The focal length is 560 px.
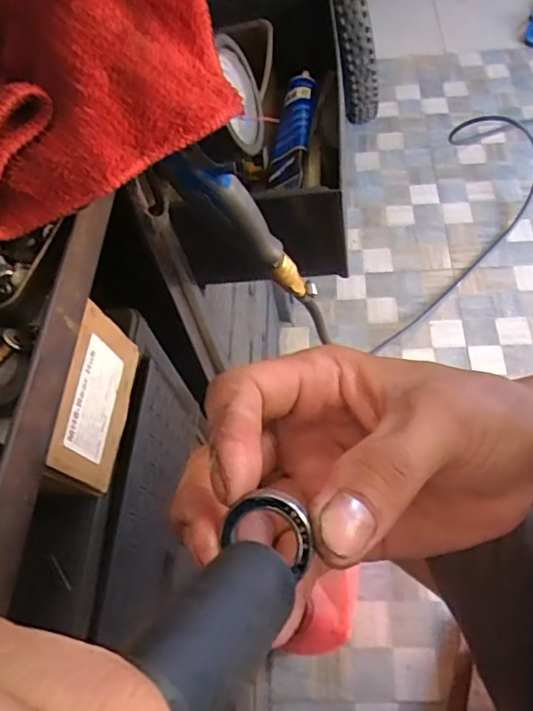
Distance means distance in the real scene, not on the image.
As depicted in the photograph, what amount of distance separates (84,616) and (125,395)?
0.114 meters

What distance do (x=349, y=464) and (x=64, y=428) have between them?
17.0cm

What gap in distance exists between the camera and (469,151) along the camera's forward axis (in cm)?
143.8

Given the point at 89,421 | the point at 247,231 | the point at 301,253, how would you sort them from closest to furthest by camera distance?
the point at 89,421
the point at 247,231
the point at 301,253

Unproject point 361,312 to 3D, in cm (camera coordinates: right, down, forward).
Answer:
(21.4, -10.0, 125.8)

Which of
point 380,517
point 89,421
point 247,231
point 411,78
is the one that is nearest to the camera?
point 380,517

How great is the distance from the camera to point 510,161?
55.12 inches

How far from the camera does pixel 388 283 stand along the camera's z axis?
129.0cm

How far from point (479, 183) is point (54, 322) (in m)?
1.390

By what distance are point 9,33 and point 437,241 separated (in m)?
1.225

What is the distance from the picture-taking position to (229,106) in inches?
9.68

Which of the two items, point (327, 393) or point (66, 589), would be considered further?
point (66, 589)

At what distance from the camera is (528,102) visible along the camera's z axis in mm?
1516

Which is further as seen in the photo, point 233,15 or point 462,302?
point 462,302

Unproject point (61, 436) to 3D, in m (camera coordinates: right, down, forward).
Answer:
(-0.097, 0.037, 0.282)

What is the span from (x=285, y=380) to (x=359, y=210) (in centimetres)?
126.0

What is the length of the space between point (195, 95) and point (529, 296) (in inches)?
46.28

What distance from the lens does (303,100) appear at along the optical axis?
61.8cm

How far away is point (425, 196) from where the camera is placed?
139.3 cm

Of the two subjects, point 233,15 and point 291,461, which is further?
point 233,15

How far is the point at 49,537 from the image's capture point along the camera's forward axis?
31.8 centimetres

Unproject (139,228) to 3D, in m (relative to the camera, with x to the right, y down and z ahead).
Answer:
(-0.094, -0.094, 0.413)

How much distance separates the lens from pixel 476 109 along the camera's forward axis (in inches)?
60.69
